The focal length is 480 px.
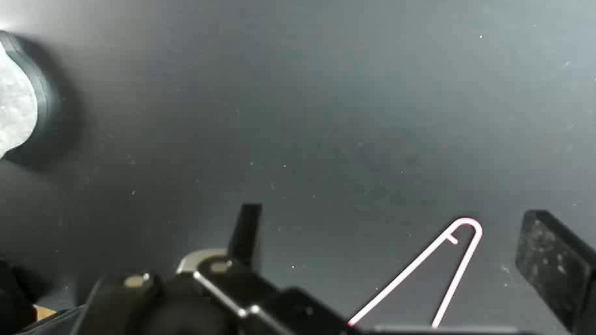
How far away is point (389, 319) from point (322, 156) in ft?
0.845

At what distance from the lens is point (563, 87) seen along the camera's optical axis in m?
0.534

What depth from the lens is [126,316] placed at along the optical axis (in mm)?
96

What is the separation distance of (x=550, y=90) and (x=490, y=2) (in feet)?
0.397

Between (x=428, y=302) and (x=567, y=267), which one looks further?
(x=428, y=302)

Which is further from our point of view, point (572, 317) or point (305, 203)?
point (305, 203)

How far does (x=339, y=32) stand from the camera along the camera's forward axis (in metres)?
0.564

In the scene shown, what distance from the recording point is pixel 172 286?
0.382 ft

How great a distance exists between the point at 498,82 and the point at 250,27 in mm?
300

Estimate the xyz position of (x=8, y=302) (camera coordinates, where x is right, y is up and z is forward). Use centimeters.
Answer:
(-44.0, -20.5, 72.8)

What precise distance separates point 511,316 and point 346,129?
0.337 metres

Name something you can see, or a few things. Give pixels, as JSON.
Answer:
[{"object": "hanger", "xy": [389, 288]}]

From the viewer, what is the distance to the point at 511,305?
0.629 m

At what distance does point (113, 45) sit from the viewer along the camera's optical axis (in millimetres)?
627

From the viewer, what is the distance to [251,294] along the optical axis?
0.104 meters

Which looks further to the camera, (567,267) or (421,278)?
(421,278)

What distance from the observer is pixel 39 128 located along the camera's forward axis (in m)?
0.691

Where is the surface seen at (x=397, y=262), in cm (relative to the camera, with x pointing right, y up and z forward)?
(13.5, -12.9, 64.4)
